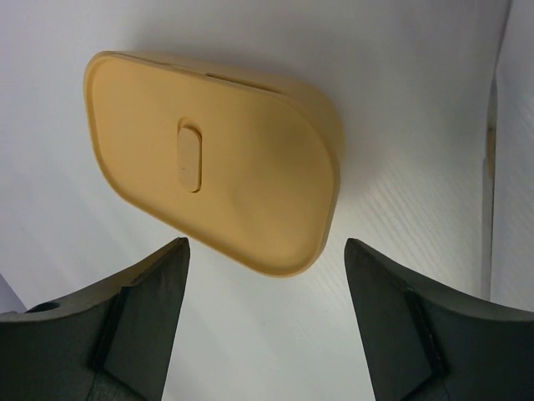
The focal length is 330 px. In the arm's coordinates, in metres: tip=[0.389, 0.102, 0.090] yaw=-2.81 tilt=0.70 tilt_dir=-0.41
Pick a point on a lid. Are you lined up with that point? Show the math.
Lid: at (227, 156)
Where the gripper would land, going straight down: (296, 221)
Error right in the image: about -0.041 m
Error up in the image: about 0.030 m
Image right, in the arm's axes = (cos(yaw), sin(yaw)) = (cos(-2.81), sin(-2.81)) = (-0.946, -0.326)
Image up, in the arm's axes = (-sin(yaw), cos(yaw)) = (0.326, -0.946)
Move = error right * image right + error up * image up = -0.041 * (-0.946, -0.326) + 0.030 * (0.326, -0.946) = (0.049, -0.015) m
Goal = tip + move = (0.389, 0.102) + (0.049, -0.015) = (0.438, 0.087) m
Length of the move = sqrt(0.049^2 + (-0.015)^2) = 0.051 m
Lined up (within 0.02 m)? 0.051 >= 0.02, so no
